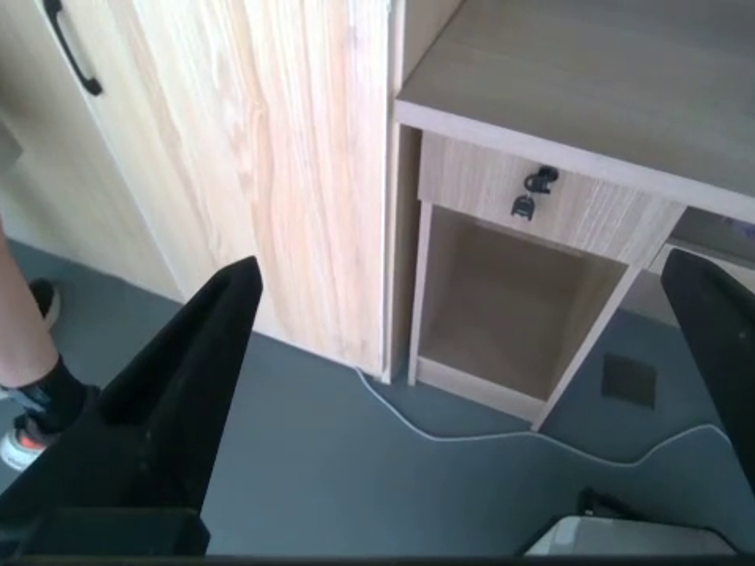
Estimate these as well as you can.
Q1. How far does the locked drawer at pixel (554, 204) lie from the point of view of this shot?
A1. Approximately 0.565 m.

